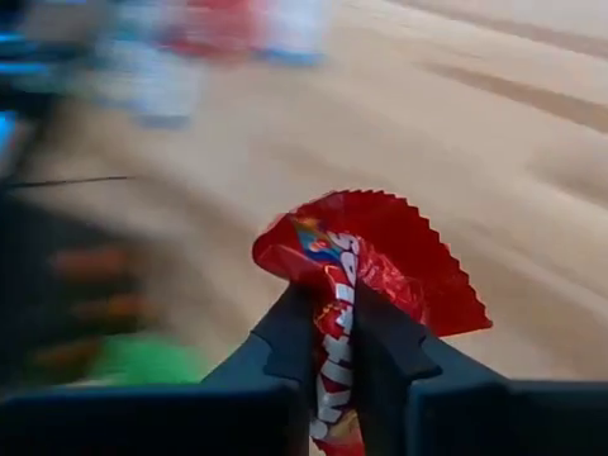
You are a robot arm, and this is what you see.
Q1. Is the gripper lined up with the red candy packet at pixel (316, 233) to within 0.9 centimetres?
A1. no

